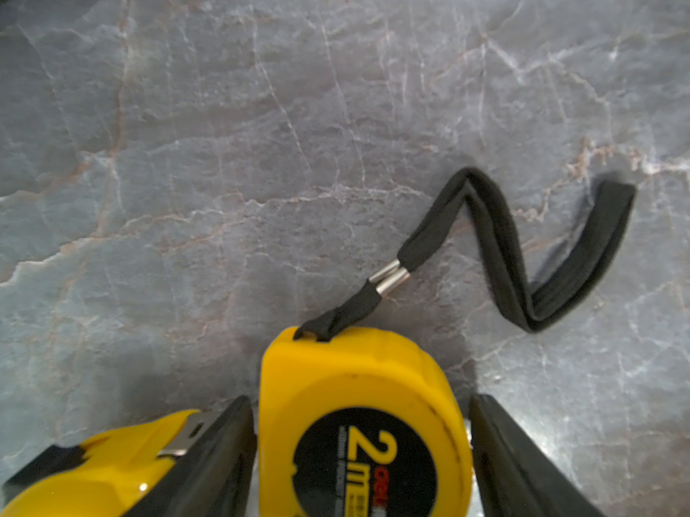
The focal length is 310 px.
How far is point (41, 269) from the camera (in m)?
0.10
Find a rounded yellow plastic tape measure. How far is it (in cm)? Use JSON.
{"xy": [364, 446], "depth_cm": 7.3}
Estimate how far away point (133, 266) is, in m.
0.10
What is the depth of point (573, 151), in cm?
8.8
